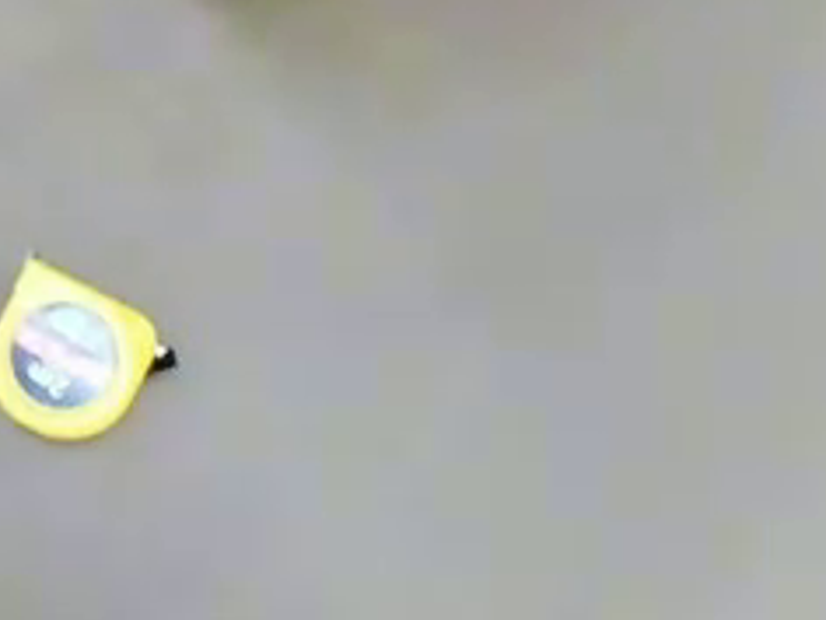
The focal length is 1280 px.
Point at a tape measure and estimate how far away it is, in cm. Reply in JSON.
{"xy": [68, 355], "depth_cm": 45.7}
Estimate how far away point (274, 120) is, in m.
0.512
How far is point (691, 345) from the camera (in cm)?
54.9
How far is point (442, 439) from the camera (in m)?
0.515
